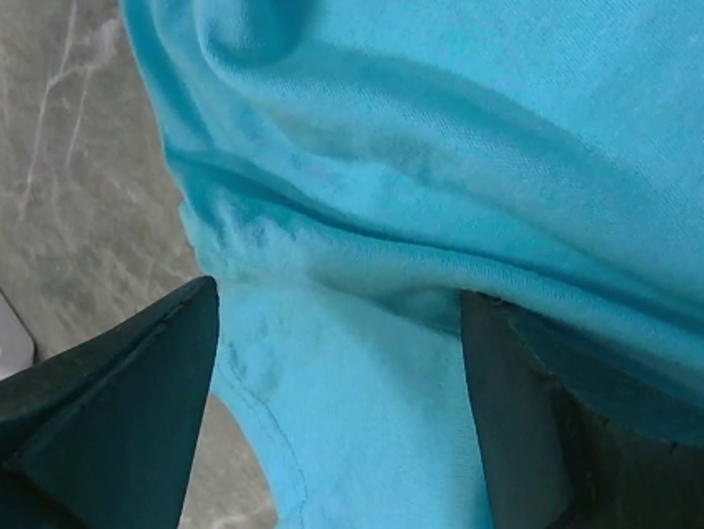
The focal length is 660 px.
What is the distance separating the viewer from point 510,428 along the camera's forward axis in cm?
10.5

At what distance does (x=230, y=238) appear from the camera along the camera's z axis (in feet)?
0.611

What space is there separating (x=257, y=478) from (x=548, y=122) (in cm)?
18.2

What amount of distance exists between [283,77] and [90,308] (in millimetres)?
212

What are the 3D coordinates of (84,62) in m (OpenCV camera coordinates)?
(-0.108, -0.081, 0.258)

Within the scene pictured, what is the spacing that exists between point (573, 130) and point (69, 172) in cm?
24.8

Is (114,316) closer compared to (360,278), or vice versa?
(360,278)

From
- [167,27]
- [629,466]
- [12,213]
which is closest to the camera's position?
[629,466]

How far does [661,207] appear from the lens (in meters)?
0.114

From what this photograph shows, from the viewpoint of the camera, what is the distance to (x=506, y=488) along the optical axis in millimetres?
108

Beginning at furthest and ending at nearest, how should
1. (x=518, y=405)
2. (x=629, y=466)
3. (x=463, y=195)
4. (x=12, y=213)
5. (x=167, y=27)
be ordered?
(x=12, y=213)
(x=167, y=27)
(x=463, y=195)
(x=518, y=405)
(x=629, y=466)

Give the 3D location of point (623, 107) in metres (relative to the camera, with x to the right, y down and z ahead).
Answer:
(0.048, -0.028, 0.113)

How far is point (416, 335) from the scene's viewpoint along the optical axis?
0.164 meters

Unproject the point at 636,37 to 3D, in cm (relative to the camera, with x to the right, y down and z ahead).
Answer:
(4.9, -3.9, 10.8)

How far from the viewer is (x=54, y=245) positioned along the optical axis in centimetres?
33.8

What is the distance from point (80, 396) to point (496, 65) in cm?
9.5

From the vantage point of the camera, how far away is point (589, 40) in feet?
0.371

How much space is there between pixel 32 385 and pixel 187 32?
12.4 centimetres

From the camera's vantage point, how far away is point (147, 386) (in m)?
0.104

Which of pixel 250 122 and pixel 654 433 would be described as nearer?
pixel 654 433

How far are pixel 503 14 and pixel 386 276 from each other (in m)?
0.065

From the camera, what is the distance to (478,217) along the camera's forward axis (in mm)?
140

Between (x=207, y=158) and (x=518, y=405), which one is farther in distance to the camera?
(x=207, y=158)
